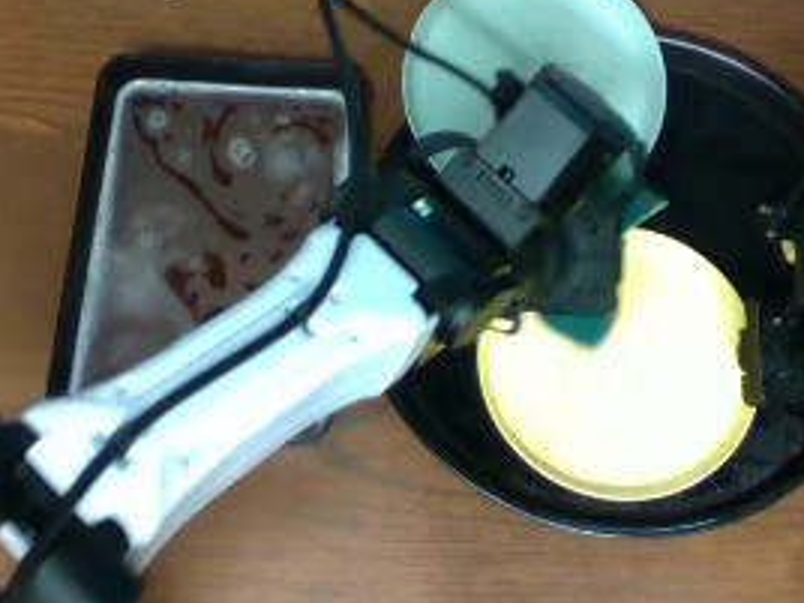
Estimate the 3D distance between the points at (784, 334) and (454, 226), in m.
0.301
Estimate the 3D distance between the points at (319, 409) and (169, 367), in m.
0.074
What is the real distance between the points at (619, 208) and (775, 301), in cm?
14.3
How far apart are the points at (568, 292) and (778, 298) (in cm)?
15.6
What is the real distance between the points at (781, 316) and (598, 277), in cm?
14.4
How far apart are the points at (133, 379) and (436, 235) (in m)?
0.158
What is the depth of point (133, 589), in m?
0.425
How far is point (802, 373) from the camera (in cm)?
80.3
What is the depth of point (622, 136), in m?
0.628
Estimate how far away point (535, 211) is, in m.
0.618
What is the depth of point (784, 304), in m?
0.806
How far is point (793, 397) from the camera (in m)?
0.799
